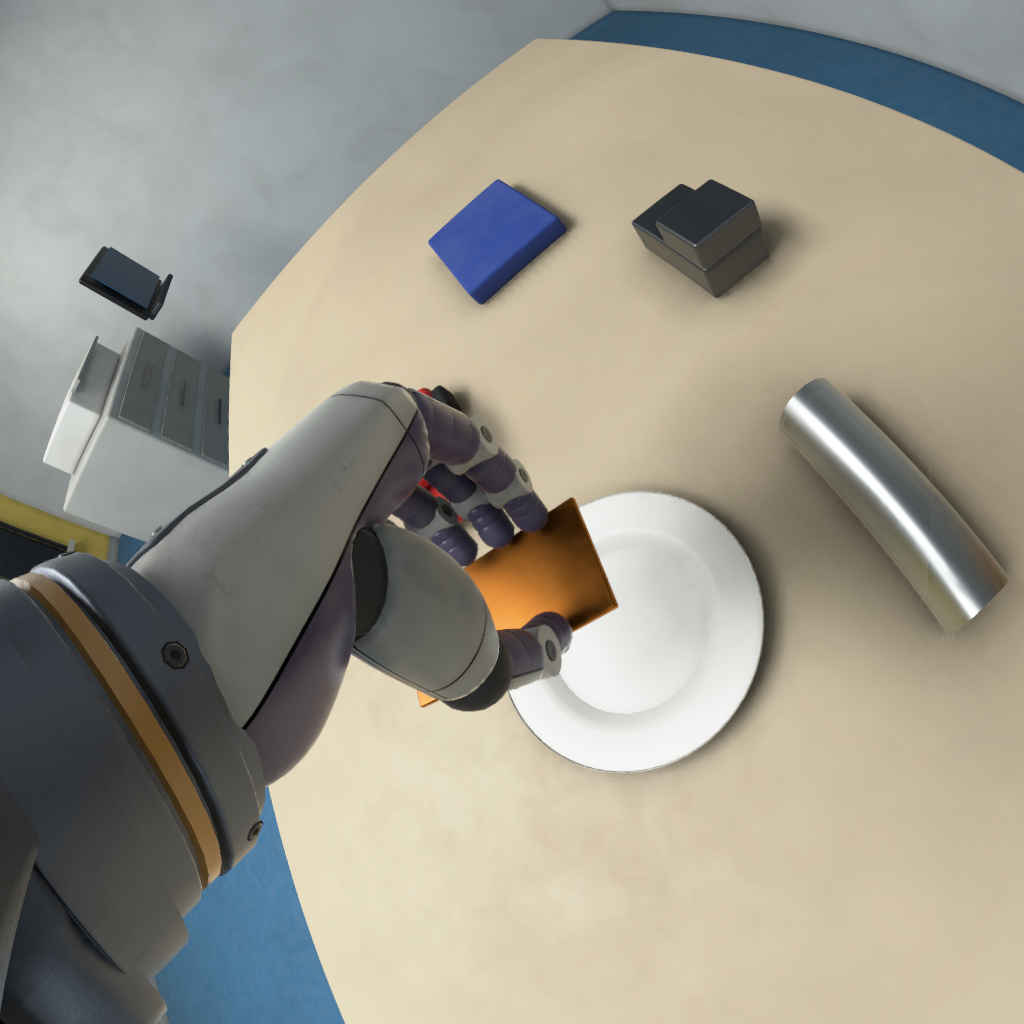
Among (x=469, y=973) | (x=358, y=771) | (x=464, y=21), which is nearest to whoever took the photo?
(x=469, y=973)

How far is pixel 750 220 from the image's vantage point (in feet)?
0.926

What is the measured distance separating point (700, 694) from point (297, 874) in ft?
1.285

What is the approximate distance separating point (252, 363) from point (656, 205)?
0.699 meters

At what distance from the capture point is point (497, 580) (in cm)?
21.6

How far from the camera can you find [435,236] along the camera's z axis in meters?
0.535

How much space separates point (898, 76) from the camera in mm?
1073

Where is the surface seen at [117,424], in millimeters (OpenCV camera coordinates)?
(-1787, -396, 1926)

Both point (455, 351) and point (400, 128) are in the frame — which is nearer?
point (455, 351)

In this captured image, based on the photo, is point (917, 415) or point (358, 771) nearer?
point (917, 415)

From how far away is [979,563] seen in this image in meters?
0.166

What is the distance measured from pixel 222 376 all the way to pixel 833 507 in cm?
334.6

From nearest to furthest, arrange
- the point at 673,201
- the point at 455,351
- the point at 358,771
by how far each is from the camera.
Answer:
the point at 673,201, the point at 358,771, the point at 455,351

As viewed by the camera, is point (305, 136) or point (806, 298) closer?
point (806, 298)

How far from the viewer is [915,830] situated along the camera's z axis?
0.552 feet

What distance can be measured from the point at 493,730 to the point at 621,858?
11.6 cm

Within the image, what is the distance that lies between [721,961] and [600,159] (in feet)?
2.147

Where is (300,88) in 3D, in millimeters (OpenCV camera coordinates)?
(-1196, -2395, 2168)

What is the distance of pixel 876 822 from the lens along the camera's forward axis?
0.596 feet

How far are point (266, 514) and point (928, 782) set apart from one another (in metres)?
0.285

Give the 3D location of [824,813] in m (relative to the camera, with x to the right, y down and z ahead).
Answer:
(0.152, 0.147, 0.199)

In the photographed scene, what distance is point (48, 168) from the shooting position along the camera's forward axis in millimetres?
1743

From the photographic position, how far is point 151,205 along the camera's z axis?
226.9cm
